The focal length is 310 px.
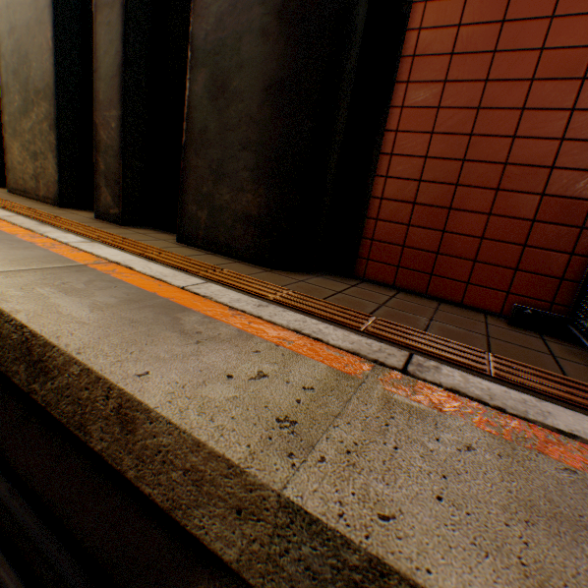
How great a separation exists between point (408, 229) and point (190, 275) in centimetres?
188

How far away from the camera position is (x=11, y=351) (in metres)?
1.40

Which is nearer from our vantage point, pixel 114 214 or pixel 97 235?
pixel 97 235

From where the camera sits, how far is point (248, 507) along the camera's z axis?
801 mm

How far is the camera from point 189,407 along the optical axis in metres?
0.96

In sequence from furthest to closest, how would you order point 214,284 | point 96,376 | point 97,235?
point 97,235, point 214,284, point 96,376

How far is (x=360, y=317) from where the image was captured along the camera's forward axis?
6.32 ft

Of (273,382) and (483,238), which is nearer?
(273,382)

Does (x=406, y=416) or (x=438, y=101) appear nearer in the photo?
(x=406, y=416)

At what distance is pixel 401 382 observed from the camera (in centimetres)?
131

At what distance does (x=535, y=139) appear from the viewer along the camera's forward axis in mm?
2238

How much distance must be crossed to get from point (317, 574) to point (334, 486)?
18 cm

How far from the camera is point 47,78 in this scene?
162 inches

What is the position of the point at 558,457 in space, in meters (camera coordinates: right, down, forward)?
(0.84, 0.52, 1.01)

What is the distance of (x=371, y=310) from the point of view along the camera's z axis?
2.17 m

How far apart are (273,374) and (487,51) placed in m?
2.80

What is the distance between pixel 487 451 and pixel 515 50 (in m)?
2.72

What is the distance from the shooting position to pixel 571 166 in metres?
2.17

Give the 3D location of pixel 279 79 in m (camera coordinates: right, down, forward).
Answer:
(-0.12, -1.73, 2.51)

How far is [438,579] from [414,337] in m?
1.26

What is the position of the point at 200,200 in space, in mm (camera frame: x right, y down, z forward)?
(-941, -942, 3141)

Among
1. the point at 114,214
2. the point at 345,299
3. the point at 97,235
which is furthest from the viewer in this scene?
the point at 114,214

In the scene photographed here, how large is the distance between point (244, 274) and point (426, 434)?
1.75 meters
